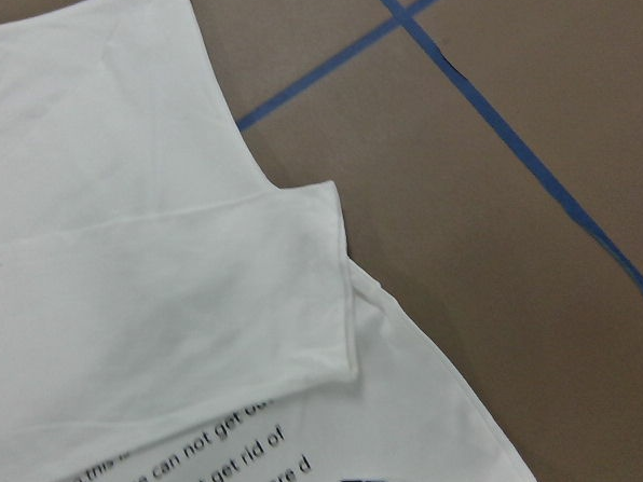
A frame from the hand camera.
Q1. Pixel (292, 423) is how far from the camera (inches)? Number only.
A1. 12.0

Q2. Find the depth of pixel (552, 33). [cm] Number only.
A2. 36.5

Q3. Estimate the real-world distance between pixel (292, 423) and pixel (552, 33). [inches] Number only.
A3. 12.9

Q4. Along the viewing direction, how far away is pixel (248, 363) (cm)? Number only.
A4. 31.9

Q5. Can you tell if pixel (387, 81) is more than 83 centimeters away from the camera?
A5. No

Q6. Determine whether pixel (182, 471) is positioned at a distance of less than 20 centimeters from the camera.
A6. No

